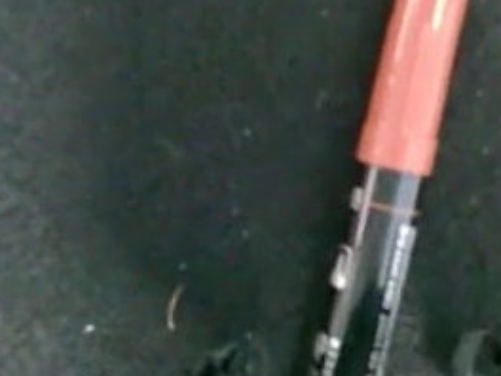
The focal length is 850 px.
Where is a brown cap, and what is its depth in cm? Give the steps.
Pixel: (399, 133)
Endpoints: (380, 64), (448, 81)
Apparent size = √((448 - 380)² + (81 - 64)²) = 70 px
Real size ≈ 1.0 cm
Distance from the camera = focal length × real size / apparent size = 850 × 1.0 / 70 = 12.1 cm
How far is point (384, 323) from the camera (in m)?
0.132
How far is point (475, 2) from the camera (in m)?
0.132
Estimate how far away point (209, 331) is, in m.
0.140
